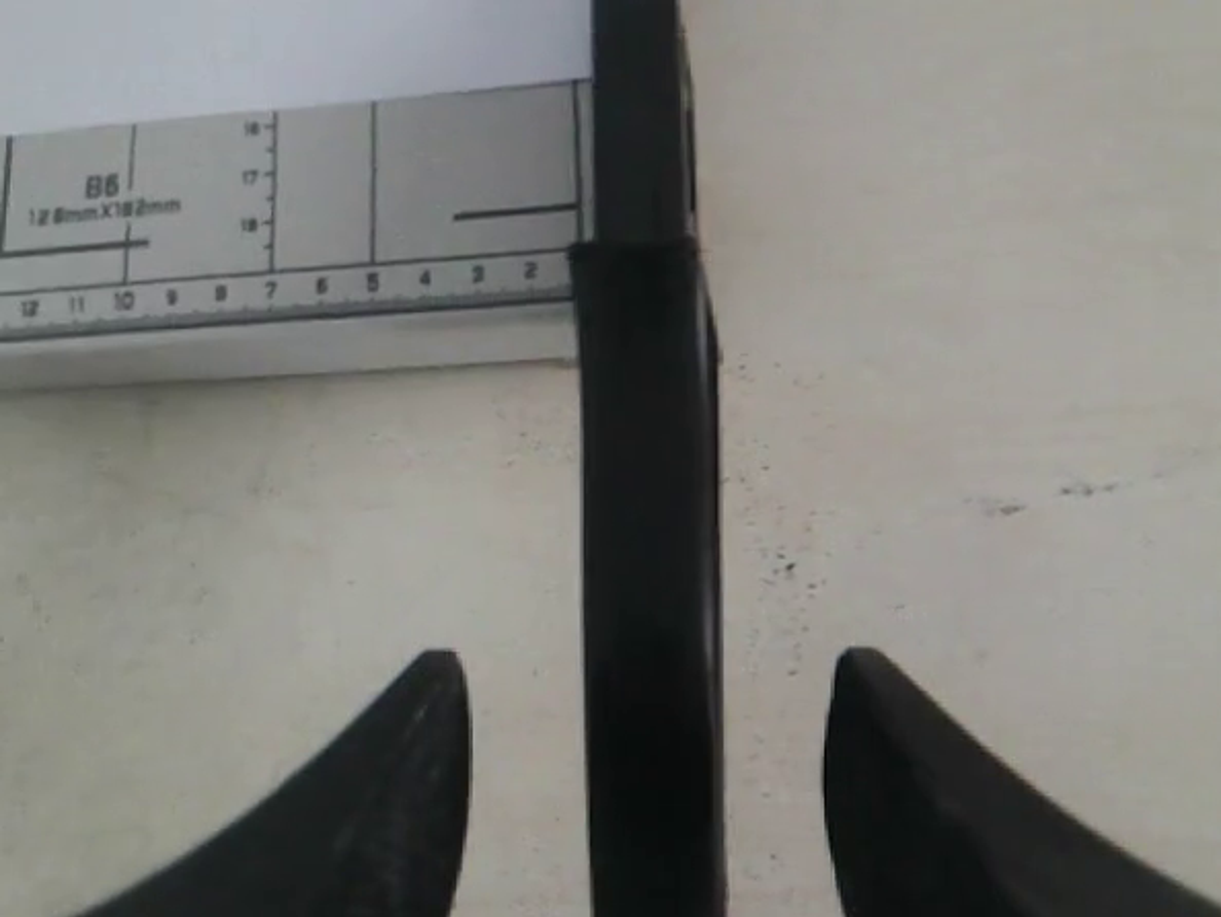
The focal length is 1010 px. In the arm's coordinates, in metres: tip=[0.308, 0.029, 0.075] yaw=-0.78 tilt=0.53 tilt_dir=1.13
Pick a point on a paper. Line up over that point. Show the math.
Paper: pixel (85, 62)
Where the gripper would land: (661, 713)
Gap right in the image ≈ -0.129 m
Gap up in the image ≈ 0.122 m
Image right, in the arm's axes = (cos(yaw), sin(yaw)) = (cos(-0.78), sin(-0.78)) = (0.711, -0.703)
Image up, in the arm's axes = (-sin(yaw), cos(yaw)) = (0.703, 0.711)
Move = gap right * image right + gap up * image up = -0.129 * (0.711, -0.703) + 0.122 * (0.703, 0.711) = (-0.006, 0.177) m
Target = tip + move = (0.308, 0.029) + (-0.006, 0.177) = (0.302, 0.206) m
Length of the move = sqrt((-0.006)^2 + 0.177^2) = 0.177 m
Lined up before the move (within 0.02 m)? 0.177 >= 0.02, so no
